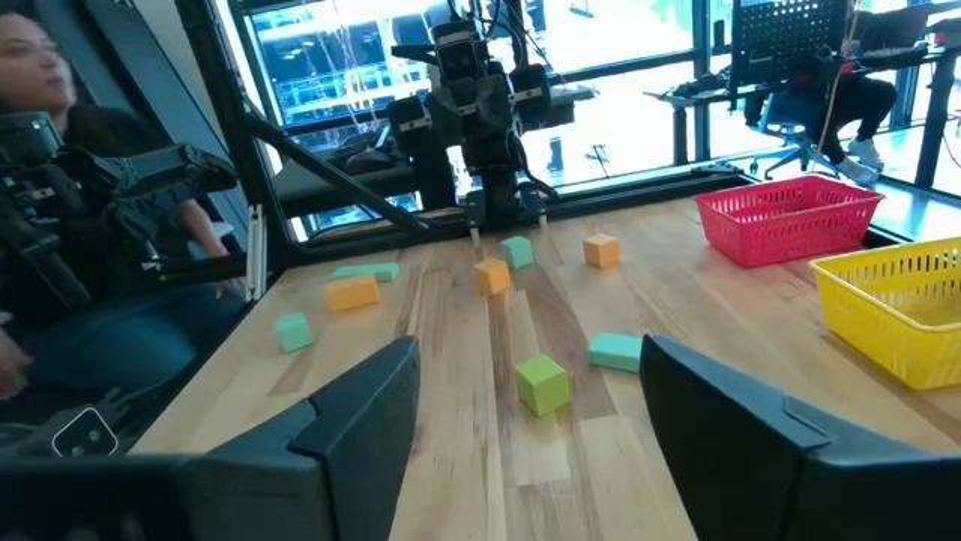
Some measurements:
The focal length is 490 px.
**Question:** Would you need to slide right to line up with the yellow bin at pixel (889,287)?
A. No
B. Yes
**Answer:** B.

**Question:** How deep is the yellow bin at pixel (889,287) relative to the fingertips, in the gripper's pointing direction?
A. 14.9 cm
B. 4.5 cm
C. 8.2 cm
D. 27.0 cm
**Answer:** D.

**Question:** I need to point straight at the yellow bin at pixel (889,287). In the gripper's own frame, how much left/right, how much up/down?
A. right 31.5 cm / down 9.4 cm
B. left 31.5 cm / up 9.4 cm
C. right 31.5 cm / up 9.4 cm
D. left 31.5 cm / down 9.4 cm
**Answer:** A.

